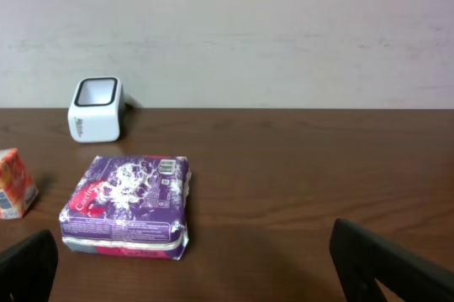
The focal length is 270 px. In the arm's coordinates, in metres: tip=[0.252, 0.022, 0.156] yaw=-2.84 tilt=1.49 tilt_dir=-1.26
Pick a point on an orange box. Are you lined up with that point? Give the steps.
Orange box: at (2, 176)
Going straight down, the gripper lands: below the picture
Error right in the picture ≈ -0.213 m
Error up in the picture ≈ 0.184 m
Picture right, in the arm's axes = (cos(yaw), sin(yaw)) = (cos(-2.84), sin(-2.84)) = (-0.955, -0.297)
Picture up, in the arm's axes = (-sin(yaw), cos(yaw)) = (0.297, -0.955)
Move = error right * picture right + error up * picture up = -0.213 * (-0.955, -0.297) + 0.184 * (0.297, -0.955) = (0.258, -0.112) m
Goal = tip + move = (0.252, 0.022) + (0.258, -0.112) = (0.510, -0.090) m
Distance to move = sqrt(0.258^2 + (-0.112)^2) = 0.281 m
Lined up (within 0.02 m)? 0.281 >= 0.02, so no
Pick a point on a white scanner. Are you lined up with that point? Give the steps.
White scanner: at (97, 106)
Going straight down, the gripper lands: below the picture
Error right in the picture ≈ -0.160 m
Error up in the picture ≈ 0.374 m
Picture right, in the arm's axes = (cos(yaw), sin(yaw)) = (cos(-2.84), sin(-2.84)) = (-0.955, -0.297)
Picture up, in the arm's axes = (-sin(yaw), cos(yaw)) = (0.297, -0.955)
Move = error right * picture right + error up * picture up = -0.160 * (-0.955, -0.297) + 0.374 * (0.297, -0.955) = (0.264, -0.310) m
Goal = tip + move = (0.252, 0.022) + (0.264, -0.310) = (0.516, -0.288) m
Distance to move = sqrt(0.264^2 + (-0.310)^2) = 0.407 m
Lined up (within 0.02 m)? 0.407 >= 0.02, so no
